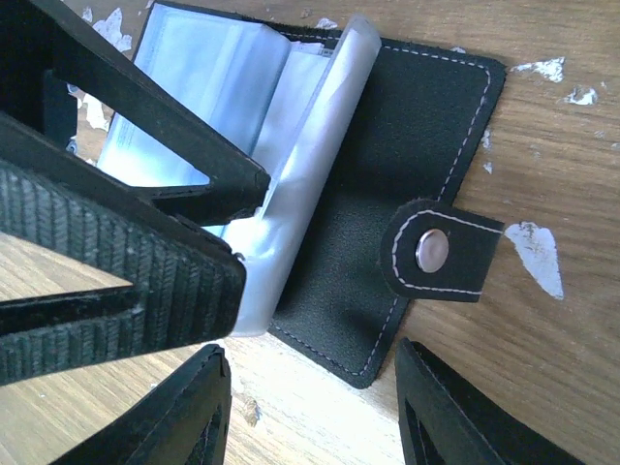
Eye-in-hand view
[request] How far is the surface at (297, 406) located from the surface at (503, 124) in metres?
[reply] 0.113 m
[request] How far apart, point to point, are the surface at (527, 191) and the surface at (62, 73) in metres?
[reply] 0.124 m
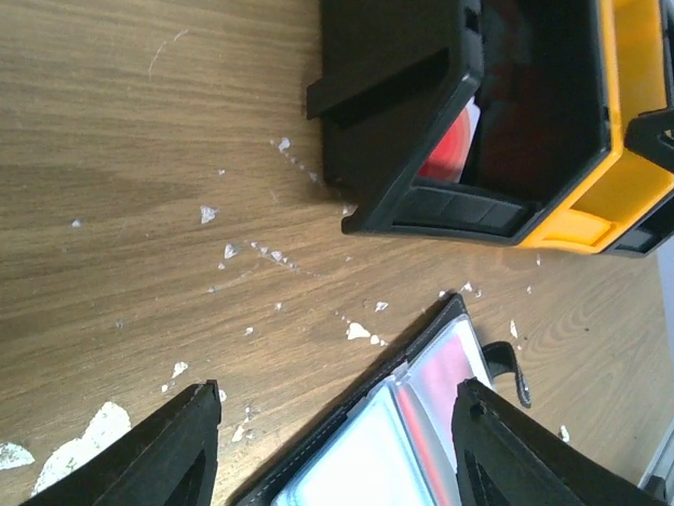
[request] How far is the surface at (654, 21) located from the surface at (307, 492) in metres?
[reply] 0.347 m
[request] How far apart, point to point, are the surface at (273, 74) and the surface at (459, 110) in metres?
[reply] 0.081 m
